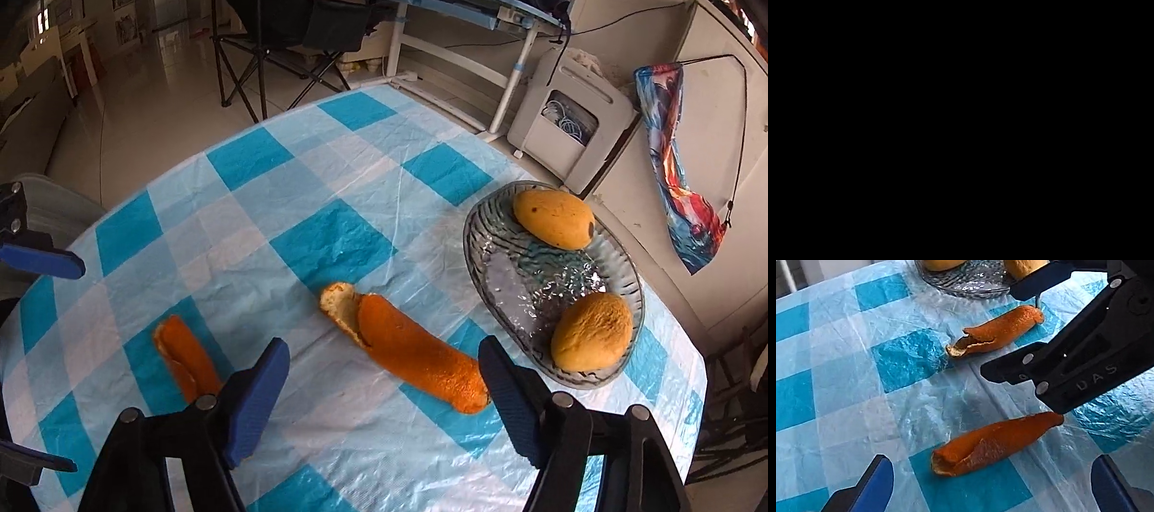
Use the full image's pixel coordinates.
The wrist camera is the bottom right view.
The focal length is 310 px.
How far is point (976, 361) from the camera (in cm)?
23.0
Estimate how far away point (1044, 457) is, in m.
0.176
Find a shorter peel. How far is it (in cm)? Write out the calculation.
Pixel: (992, 444)
Edges: (931, 466), (1064, 417)
Apparent size = sqrt((1064 - 931)^2 + (466 - 417)^2) = 142 px
True size ≈ 7.9 cm
Depth = focal length * true size / apparent size = 310 * 7.9 / 142 = 17.2 cm
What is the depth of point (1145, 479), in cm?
16.3
